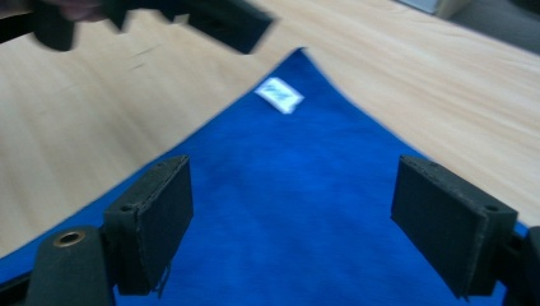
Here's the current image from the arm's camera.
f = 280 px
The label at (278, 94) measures 2.2 cm across.
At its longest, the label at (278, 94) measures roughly 3.6 cm.
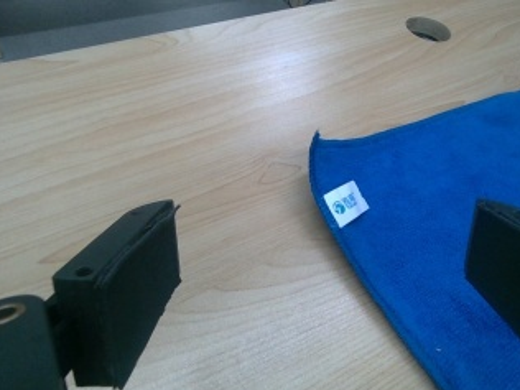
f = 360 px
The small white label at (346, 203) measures 1.9 cm across.
